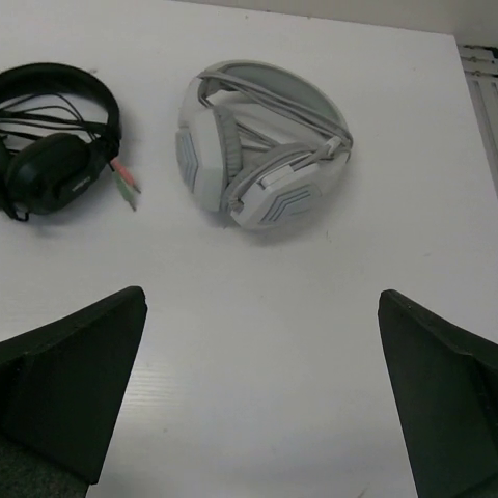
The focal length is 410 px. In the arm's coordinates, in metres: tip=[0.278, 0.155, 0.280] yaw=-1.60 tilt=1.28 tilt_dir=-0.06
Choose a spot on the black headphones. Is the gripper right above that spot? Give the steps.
Black headphones: at (36, 178)
Going straight down, the gripper lands at: (243, 375)
Gap right in the picture ≈ -0.197 m
Gap up in the picture ≈ 0.161 m
Picture right, in the arm's axes = (cos(yaw), sin(yaw)) = (cos(-1.60), sin(-1.60)) = (-0.029, -1.000)
Picture up, in the arm's axes = (-sin(yaw), cos(yaw)) = (1.000, -0.029)
Move = gap right * picture right + gap up * picture up = -0.197 * (-0.029, -1.000) + 0.161 * (1.000, -0.029) = (0.167, 0.192) m
Target = tip + move = (0.278, 0.155) + (0.167, 0.192) = (0.445, 0.347) m
Distance to move = sqrt(0.167^2 + 0.192^2) = 0.254 m
Lined up (within 0.02 m)? 0.254 >= 0.02, so no
